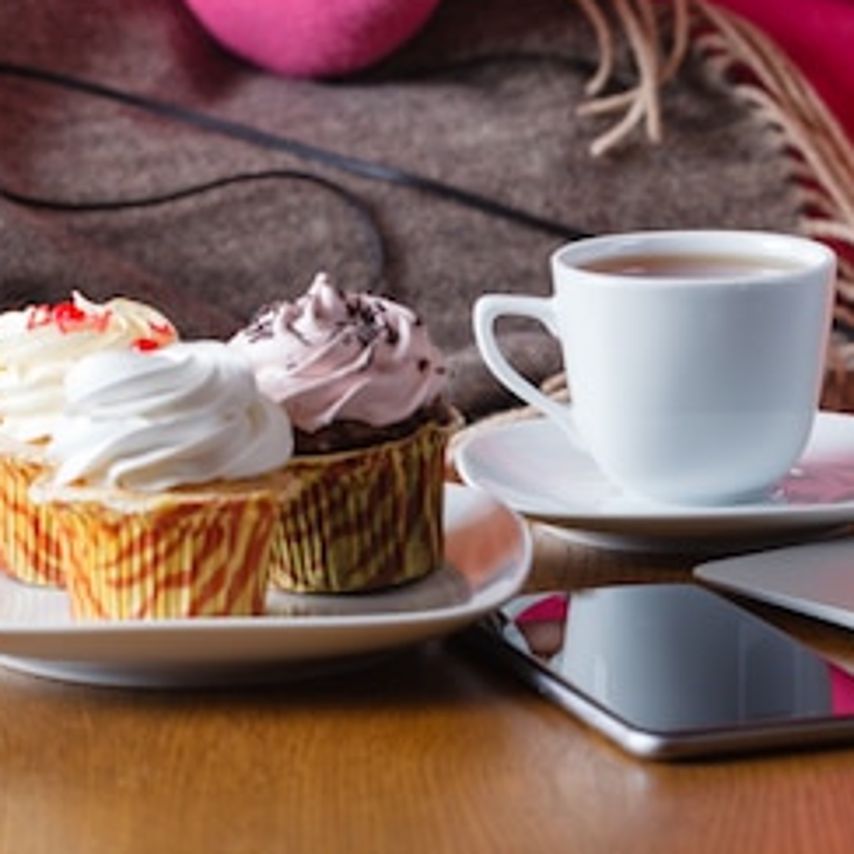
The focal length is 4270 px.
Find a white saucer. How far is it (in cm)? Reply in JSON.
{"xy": [173, 652], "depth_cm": 108.0}
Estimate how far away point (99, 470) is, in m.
1.112
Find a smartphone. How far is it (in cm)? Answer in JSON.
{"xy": [684, 673], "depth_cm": 109.2}
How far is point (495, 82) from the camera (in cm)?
185.0
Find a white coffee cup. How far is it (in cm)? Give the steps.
Location: (680, 355)
Endpoints: (474, 334), (820, 369)
Size in the image = √((820 − 474)² + (369 − 334)²) = 348 px
Real size ≈ 9.9 cm
Depth = focal length × real size ÷ size in the image = 4270 × 9.9 ÷ 348 = 121.5 cm
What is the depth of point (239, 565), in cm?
110.5
